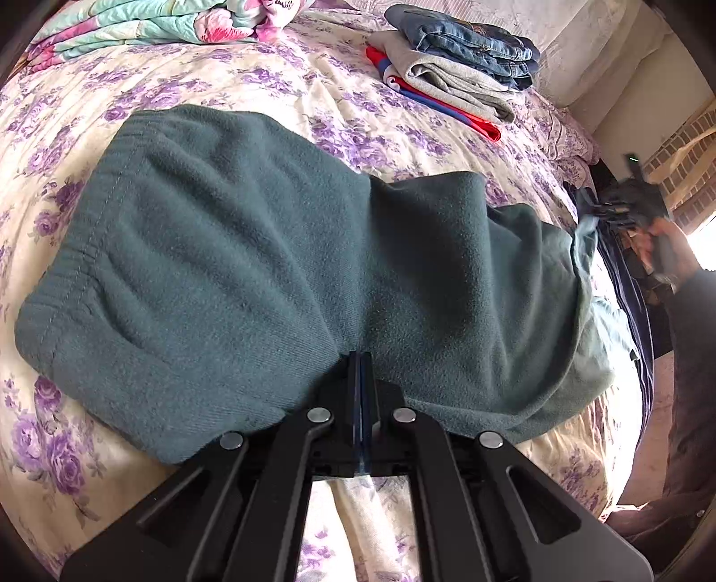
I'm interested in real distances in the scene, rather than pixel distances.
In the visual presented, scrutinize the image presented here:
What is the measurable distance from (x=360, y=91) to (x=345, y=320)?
10.33 inches

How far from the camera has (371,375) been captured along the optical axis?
0.311ft

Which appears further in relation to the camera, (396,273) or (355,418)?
(396,273)

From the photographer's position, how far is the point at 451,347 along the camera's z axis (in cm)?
12.2

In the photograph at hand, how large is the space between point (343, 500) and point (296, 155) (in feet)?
0.458

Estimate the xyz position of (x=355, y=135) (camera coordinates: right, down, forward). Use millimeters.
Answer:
(0, -121, 186)

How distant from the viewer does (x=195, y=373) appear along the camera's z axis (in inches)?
2.51

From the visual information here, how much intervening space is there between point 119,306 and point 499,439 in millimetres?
108

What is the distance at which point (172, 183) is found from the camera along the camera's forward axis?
6.8cm

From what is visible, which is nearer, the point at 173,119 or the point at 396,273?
the point at 173,119

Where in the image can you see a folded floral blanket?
[156, 22]

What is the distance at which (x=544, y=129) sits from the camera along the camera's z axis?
544 millimetres

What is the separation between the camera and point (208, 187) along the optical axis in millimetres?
72

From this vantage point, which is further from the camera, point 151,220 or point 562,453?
point 562,453

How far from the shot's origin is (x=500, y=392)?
133mm

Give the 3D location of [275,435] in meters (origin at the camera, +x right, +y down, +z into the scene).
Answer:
(-0.024, 0.042, 0.071)

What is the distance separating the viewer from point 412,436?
6.7cm
